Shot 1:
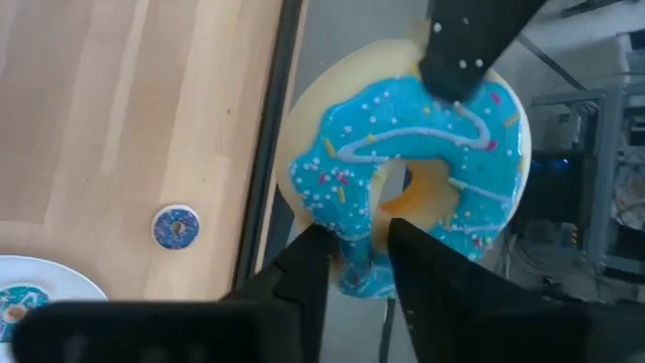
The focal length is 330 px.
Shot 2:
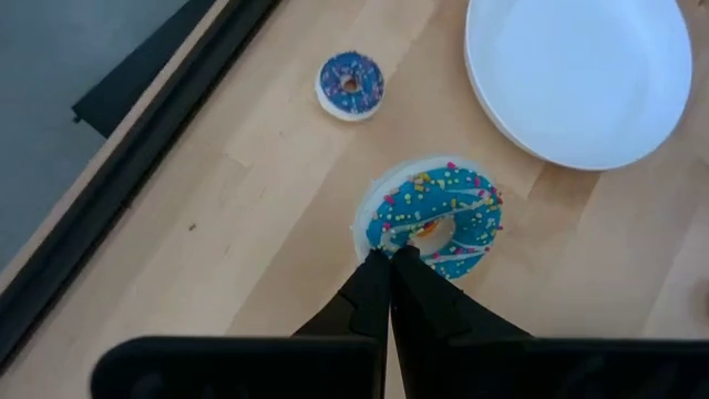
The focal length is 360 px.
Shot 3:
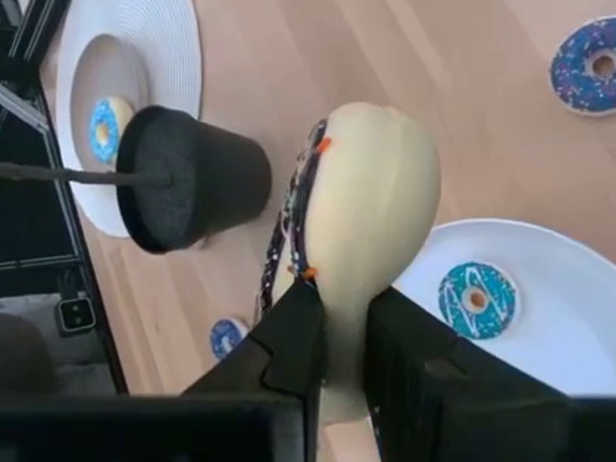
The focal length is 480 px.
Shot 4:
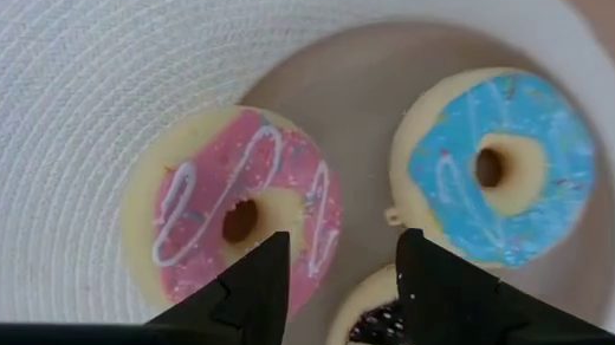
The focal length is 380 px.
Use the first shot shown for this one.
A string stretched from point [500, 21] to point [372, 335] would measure 74.7 in.
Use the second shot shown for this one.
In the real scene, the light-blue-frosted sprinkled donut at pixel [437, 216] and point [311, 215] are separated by 6.3 in, point to point.
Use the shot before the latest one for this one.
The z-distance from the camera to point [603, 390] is 10.4 in.
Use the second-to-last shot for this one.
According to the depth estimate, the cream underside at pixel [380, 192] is 3.6 in from the camera.
